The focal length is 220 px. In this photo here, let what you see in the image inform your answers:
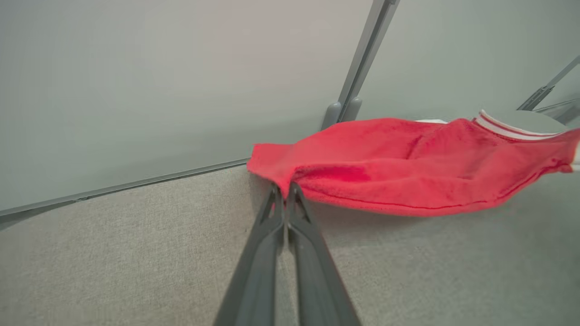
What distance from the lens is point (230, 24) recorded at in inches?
13.36

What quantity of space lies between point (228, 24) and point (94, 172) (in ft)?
1.312

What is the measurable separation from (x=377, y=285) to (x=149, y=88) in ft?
1.438

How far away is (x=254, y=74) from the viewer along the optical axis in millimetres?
424

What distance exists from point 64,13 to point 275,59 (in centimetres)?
29.9

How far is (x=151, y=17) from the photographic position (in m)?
0.296

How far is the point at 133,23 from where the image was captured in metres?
0.292

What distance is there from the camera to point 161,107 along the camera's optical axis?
1.322ft

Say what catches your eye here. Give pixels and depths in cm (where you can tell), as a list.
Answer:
- grey cloth-covered table (135, 254): 20.6 cm
- red garment (408, 168)

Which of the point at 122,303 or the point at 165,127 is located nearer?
the point at 122,303

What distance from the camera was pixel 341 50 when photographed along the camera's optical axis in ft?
1.317

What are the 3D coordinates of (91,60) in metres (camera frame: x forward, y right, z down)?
(0.303, -0.285, -0.163)

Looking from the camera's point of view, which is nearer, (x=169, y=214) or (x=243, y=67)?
(x=169, y=214)

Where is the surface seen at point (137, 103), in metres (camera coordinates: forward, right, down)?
(0.377, -0.264, -0.122)

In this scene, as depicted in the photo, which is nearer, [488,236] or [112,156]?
[488,236]

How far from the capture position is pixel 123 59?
320 mm

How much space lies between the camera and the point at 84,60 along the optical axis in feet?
0.982

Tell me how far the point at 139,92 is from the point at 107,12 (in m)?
0.120
